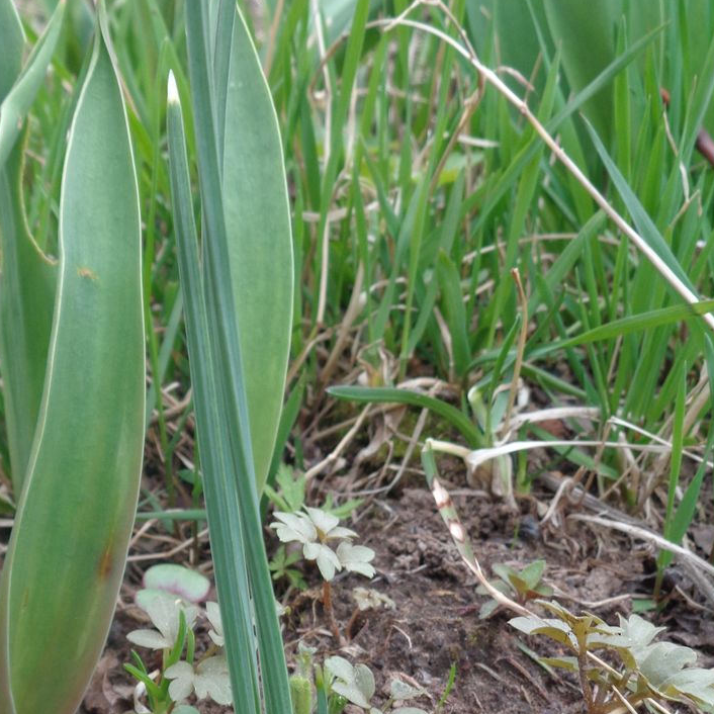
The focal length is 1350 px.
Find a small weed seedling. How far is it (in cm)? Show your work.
Position in the image: (321, 548)
Opposite edges: (276, 510), (372, 576)
Span in the image = sqrt((372 - 276)^2 + (576 - 510)^2) = 116 px
Real span: about 3.0 cm
Depth = focal length * real span / span in the image = 1350 * 3.0 / 116 = 34.9 cm
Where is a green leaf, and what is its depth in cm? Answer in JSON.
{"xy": [80, 446], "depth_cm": 31.8}
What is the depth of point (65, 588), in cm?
32.8
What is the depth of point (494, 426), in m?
0.405
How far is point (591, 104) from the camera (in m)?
0.480
